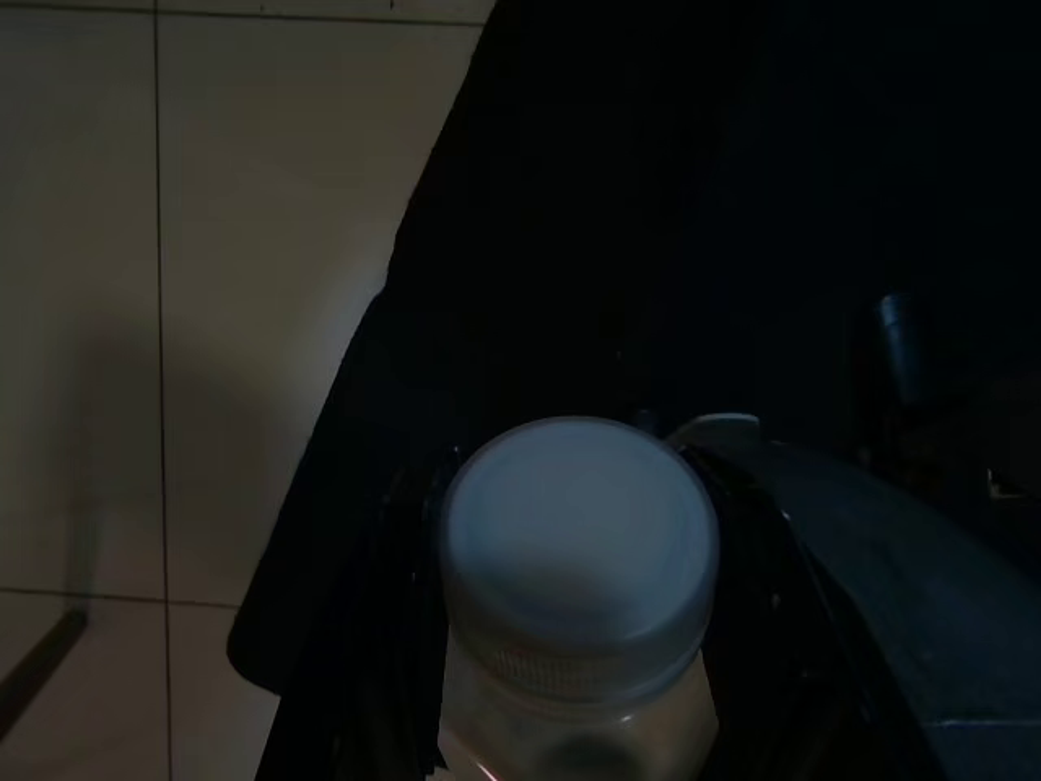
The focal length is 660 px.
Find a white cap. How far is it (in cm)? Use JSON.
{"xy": [579, 545], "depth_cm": 7.8}
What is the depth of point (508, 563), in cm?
7.7
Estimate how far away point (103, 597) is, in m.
0.763
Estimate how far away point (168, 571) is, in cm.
75.6
